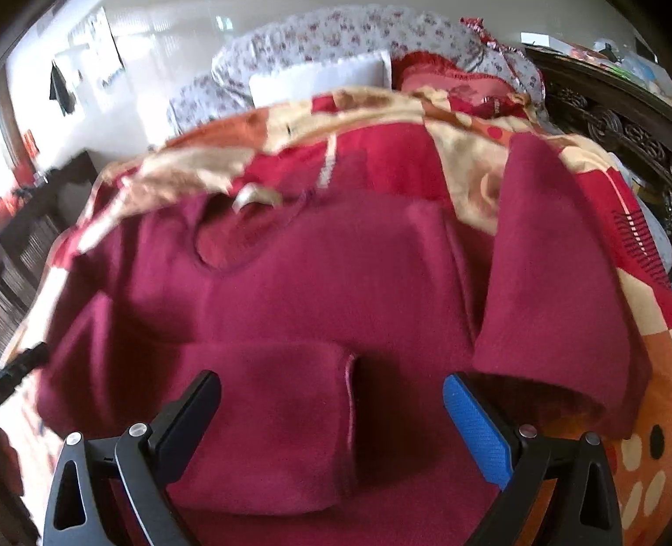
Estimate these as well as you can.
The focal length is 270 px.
If you stretched a string from the point at (229,317) straight to the point at (488,348), how long would it be? (Unit: cm) Roughly is fine. Leave out the unit.
14
Please tell me the depth of the point at (345,273) as seen from the camera. (Unit: cm) Roughly is fine. Leave out the unit.
15
How far back from the lens is the point at (470,214)? (Unit: cm) Roughly is fine. Leave out the unit.
23
Out of the point at (229,317) and the point at (480,379), which one is the farther away?
point at (229,317)
does the point at (334,158) sit further than 70 centimeters away from the lens
No
